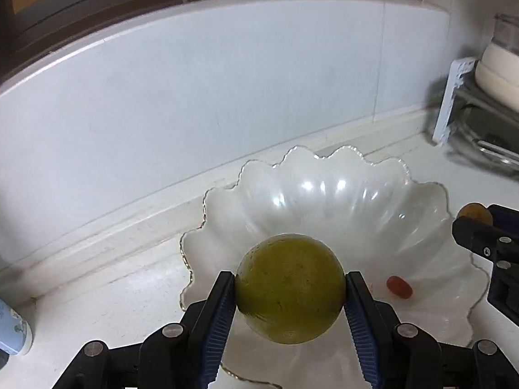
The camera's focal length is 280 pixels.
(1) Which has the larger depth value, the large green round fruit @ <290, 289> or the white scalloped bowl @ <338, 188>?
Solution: The white scalloped bowl is further.
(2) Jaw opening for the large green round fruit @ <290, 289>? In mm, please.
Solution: Best guess: 42 mm.
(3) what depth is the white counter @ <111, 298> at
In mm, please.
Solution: About 271 mm.
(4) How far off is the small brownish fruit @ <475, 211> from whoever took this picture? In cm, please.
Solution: Its depth is about 15.3 cm.
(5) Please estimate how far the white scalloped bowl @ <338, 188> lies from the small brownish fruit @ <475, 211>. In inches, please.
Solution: They're about 7.8 in apart.
